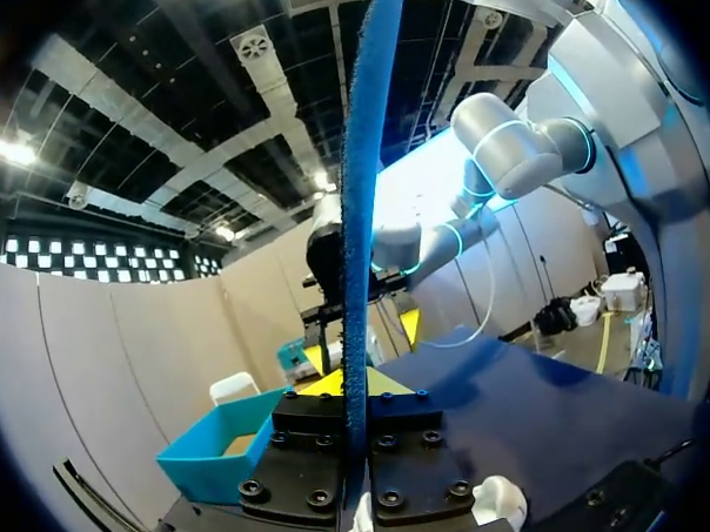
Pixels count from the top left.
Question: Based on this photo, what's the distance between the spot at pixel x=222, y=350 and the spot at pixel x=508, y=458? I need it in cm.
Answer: About 271.9 centimetres.

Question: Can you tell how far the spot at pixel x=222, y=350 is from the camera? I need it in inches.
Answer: About 90.5 inches.

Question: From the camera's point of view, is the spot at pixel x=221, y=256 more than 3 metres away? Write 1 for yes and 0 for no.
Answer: 1

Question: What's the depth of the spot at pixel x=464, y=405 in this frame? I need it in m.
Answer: About 0.444 metres.

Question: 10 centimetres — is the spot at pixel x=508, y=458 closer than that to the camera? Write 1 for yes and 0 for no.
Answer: 0

